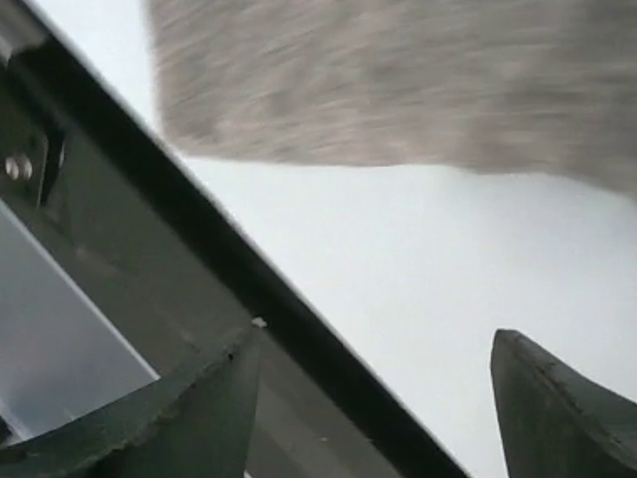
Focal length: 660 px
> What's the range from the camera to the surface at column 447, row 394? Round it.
Approximately 26cm.
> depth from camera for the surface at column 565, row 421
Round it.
Approximately 9cm.
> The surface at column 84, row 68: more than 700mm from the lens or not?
Nope.
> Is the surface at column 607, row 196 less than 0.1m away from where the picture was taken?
Nope.
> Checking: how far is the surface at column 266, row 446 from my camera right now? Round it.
Approximately 37cm.
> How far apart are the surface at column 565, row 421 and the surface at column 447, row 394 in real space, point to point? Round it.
Approximately 18cm.
